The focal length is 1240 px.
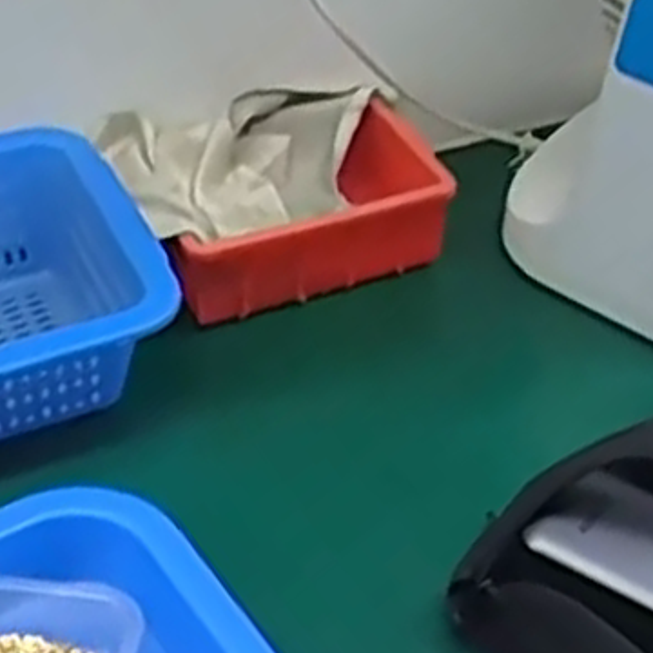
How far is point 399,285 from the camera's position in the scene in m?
0.679

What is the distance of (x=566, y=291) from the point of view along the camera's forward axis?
0.650 metres

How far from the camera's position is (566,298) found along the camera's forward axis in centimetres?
65.4

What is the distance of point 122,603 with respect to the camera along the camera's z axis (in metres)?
0.465

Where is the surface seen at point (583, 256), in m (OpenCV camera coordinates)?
(0.132, -0.036, 0.628)

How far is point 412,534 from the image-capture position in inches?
21.30

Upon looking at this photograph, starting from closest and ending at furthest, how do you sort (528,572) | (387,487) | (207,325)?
1. (528,572)
2. (387,487)
3. (207,325)

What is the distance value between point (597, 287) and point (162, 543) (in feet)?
0.898

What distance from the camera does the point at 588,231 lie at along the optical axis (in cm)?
61.8

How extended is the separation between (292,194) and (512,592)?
29.0 cm

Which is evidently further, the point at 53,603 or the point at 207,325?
the point at 207,325

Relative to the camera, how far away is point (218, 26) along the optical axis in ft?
2.099

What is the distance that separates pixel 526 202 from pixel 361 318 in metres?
0.109

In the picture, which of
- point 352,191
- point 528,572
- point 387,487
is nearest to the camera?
point 528,572

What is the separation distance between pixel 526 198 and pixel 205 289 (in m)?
0.182

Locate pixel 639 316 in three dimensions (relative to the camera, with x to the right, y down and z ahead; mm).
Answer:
(161, -5, 627)

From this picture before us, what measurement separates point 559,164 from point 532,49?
0.153 meters

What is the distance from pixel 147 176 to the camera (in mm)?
631

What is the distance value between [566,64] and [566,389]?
210mm

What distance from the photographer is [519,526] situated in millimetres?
476

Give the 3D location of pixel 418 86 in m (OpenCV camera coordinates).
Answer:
(0.067, -0.175, 0.899)

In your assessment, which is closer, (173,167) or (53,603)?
(53,603)

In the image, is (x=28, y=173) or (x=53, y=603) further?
(x=28, y=173)
